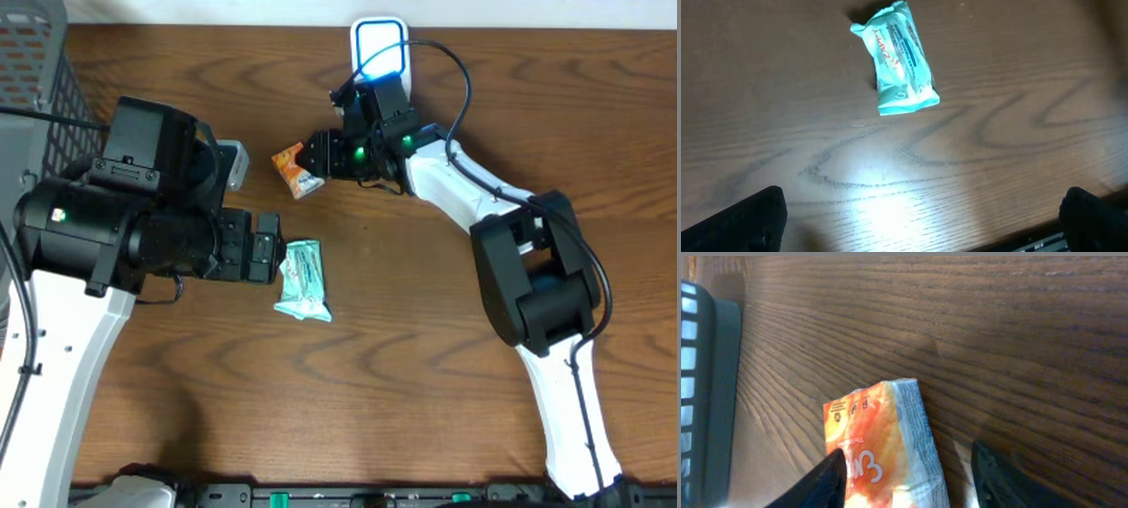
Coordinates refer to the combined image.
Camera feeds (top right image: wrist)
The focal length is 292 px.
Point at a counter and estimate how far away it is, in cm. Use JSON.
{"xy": [1063, 45], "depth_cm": 40.6}
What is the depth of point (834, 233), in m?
0.35
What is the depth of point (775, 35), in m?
0.31
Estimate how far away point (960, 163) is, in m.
0.38
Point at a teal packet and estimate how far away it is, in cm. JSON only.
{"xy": [895, 57], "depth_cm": 30.4}
